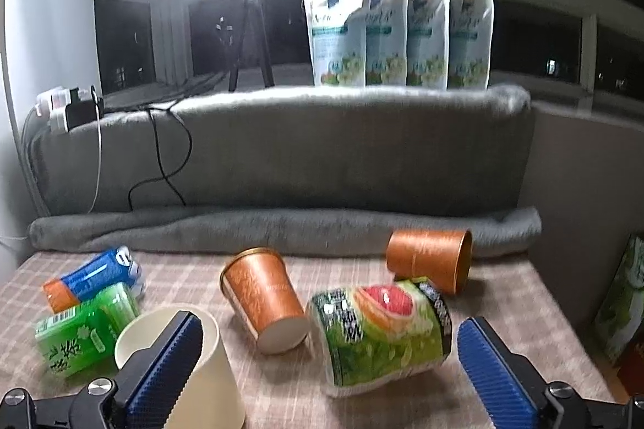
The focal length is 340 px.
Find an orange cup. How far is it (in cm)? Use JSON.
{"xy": [256, 285], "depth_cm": 28.7}
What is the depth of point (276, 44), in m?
1.049
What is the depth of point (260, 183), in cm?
43.6
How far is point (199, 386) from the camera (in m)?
0.167
